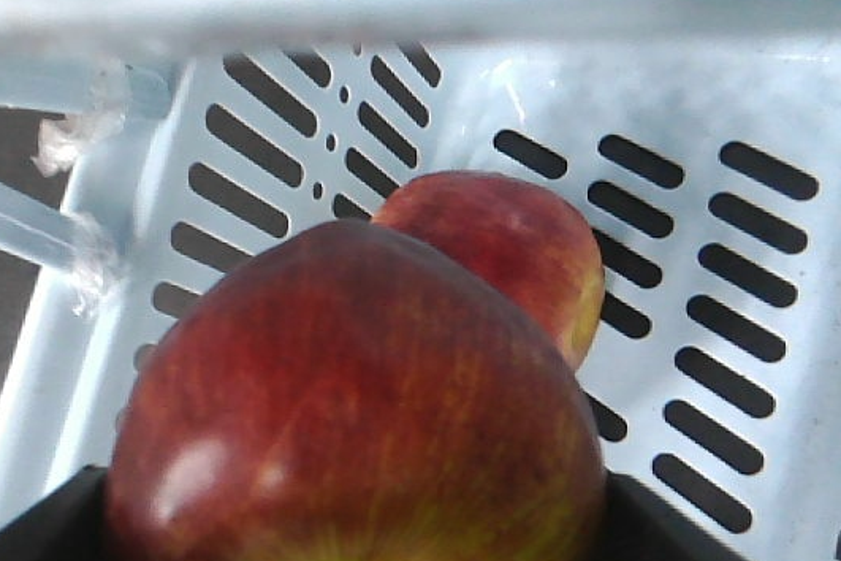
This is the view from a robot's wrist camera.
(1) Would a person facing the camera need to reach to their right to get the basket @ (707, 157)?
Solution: no
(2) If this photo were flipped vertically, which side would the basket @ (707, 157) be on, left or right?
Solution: right
